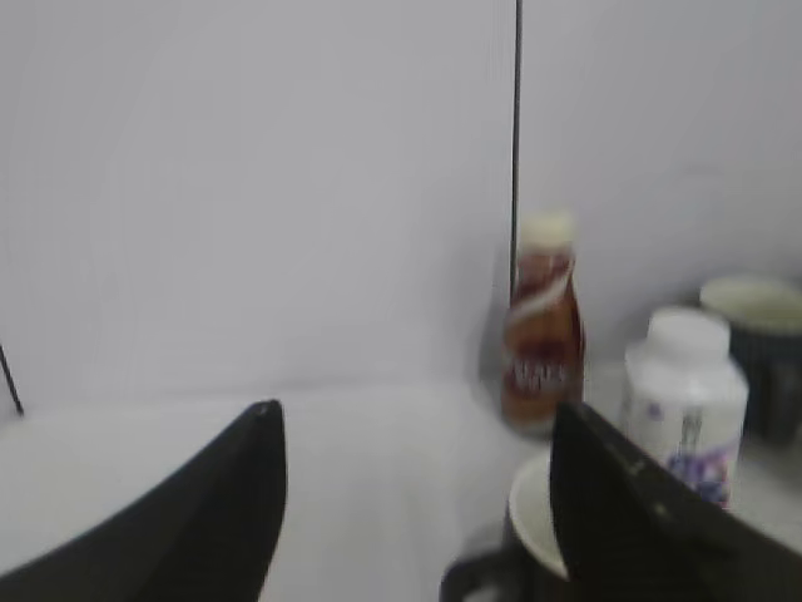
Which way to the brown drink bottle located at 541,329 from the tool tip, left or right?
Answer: right
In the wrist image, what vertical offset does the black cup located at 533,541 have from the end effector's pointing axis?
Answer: down: 4.4 inches
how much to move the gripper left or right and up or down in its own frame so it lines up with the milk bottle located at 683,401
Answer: right: 5.6 inches; down: 3.9 inches
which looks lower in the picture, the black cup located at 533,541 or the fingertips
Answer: the black cup located at 533,541
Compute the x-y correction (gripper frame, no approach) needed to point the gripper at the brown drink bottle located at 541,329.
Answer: right: 3.4 inches; down: 3.9 inches
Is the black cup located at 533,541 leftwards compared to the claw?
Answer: no
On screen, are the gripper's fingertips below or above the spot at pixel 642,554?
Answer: above
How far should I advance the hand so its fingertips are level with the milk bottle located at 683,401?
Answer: 7.0 inches
